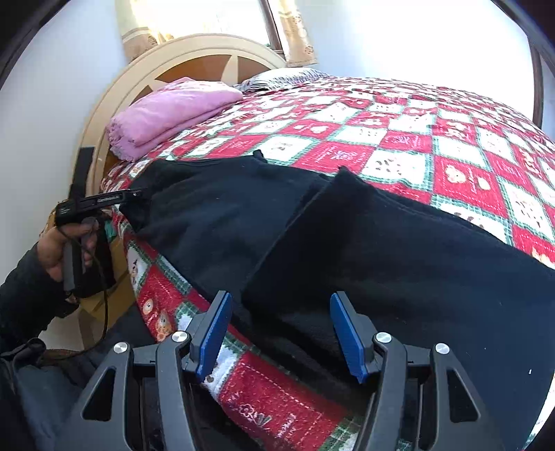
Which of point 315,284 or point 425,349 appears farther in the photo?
point 315,284

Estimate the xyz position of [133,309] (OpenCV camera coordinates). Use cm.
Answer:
(-20.5, 9.9, 23.6)

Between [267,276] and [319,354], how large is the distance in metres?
0.06

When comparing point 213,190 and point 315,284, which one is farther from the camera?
point 213,190

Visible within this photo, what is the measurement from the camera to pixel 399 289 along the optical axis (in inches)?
4.49

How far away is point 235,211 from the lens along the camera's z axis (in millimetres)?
206

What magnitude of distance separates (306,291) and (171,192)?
0.852 feet

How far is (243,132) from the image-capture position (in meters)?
0.41

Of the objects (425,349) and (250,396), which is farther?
(250,396)

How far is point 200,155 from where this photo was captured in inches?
14.69

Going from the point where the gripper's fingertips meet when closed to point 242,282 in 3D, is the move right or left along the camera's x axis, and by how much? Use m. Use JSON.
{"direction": "left", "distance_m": 0.029}

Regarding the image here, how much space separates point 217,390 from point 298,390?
0.07 m

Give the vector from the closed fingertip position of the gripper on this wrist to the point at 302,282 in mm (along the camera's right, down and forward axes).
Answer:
(14, -8, 5)

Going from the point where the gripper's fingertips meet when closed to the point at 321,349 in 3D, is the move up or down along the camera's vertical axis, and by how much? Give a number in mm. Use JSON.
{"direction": "down", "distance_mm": 27}

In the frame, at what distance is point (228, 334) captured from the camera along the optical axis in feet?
0.49

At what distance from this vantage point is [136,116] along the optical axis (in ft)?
1.80

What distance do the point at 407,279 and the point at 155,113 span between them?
0.85 metres

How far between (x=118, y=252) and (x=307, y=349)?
0.84m

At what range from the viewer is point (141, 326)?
0.690 ft

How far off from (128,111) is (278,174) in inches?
31.61

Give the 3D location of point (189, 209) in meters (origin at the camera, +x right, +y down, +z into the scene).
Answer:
(-0.109, -0.036, 0.241)

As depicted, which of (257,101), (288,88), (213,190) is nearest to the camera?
(213,190)

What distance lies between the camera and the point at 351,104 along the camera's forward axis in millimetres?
450

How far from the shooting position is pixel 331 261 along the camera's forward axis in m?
0.14

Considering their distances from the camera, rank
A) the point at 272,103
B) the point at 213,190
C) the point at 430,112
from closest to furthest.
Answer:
1. the point at 213,190
2. the point at 430,112
3. the point at 272,103

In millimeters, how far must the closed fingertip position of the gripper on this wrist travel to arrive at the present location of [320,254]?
37

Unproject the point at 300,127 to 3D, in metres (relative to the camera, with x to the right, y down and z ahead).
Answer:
(0.038, -0.204, 0.354)
